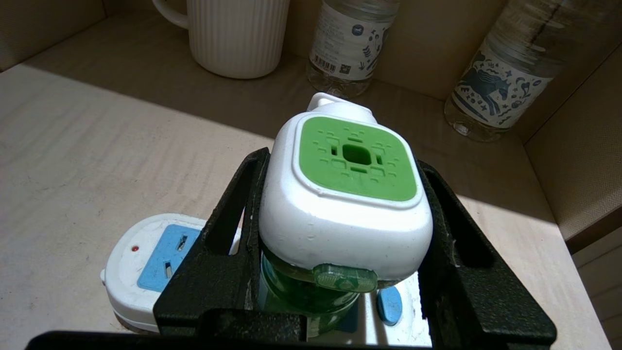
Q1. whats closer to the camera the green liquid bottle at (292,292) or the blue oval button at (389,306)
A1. Should be the green liquid bottle.

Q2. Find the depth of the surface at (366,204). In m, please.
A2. About 0.08 meters from the camera.

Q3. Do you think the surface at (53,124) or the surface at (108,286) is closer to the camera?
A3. Should be the surface at (108,286).

